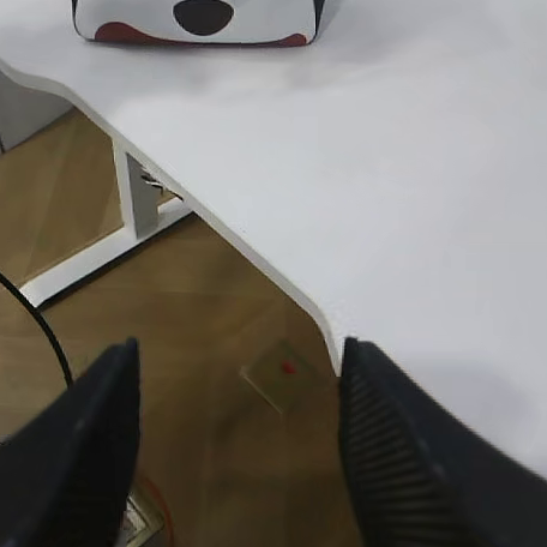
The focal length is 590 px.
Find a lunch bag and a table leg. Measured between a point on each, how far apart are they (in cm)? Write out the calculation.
Lunch bag: pixel (199, 17), depth ~ 53.3 cm
Table leg: pixel (136, 197), depth ~ 123.8 cm
Gap across the image ~ 20.7 cm
Depth gap = 123.8 - 53.3 = 70.5 cm
Total distance = sqrt(gap across the image**2 + depth gap**2) = sqrt(20.7**2 + 70.5**2) = 73.5 cm
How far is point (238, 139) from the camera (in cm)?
50.3
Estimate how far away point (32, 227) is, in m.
1.421
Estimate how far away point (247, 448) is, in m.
1.107
